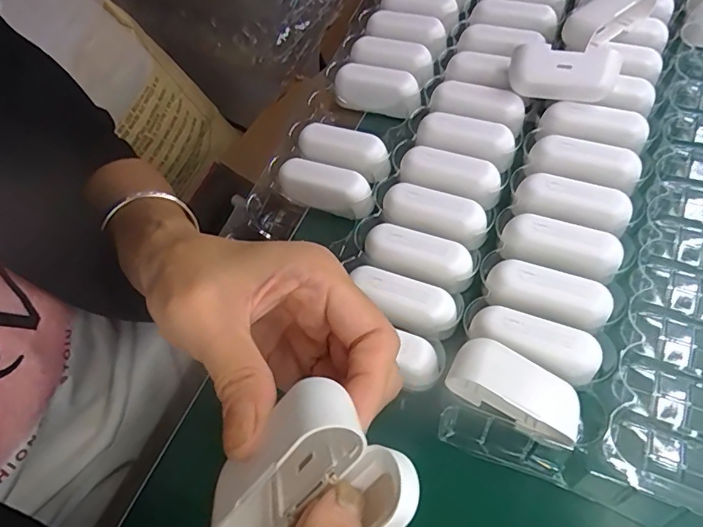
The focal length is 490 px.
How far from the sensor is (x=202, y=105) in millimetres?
915

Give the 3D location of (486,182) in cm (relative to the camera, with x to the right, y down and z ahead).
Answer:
(8.1, -4.9, 29.3)

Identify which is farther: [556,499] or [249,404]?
[556,499]

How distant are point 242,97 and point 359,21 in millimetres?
708

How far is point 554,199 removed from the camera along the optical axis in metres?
0.280

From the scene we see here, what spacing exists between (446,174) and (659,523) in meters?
0.206

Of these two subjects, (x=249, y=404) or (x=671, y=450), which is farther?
(x=671, y=450)

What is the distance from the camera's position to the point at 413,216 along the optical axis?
0.951 feet

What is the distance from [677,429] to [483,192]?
0.511 ft

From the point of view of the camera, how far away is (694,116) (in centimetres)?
32.4

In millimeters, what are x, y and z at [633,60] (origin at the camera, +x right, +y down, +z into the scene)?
(186, -134, 321)

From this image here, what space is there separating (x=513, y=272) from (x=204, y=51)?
0.924 metres

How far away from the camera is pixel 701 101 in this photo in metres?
0.328

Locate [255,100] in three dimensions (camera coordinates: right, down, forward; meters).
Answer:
(-0.202, -0.343, 1.026)

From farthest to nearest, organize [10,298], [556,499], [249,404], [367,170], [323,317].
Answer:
[556,499] → [367,170] → [10,298] → [323,317] → [249,404]

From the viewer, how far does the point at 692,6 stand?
1.144 feet

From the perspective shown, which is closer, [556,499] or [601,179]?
[601,179]

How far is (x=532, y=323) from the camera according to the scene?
0.246m

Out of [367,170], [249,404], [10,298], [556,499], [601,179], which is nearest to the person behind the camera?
[249,404]

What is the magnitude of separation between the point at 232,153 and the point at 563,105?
778 mm

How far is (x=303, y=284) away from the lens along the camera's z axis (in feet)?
0.622

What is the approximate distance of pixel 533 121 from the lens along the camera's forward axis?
1.046ft

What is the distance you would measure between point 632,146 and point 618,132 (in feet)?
0.042
